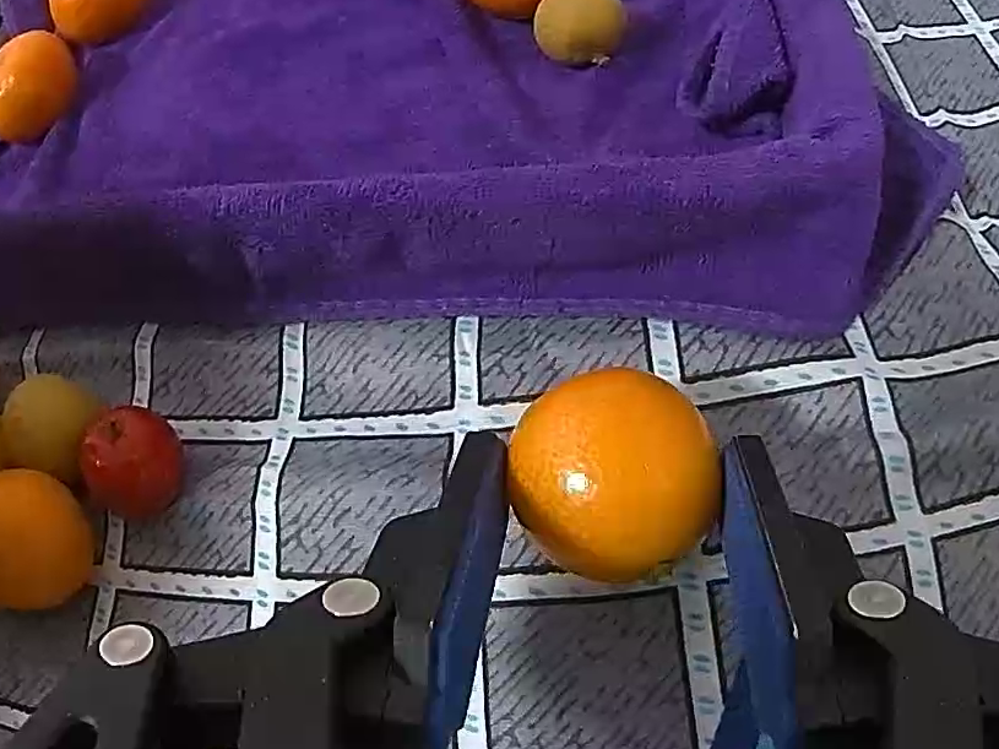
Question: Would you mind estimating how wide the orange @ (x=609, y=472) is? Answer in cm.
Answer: about 3.1 centimetres

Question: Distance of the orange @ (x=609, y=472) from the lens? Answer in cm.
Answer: about 10.5 centimetres

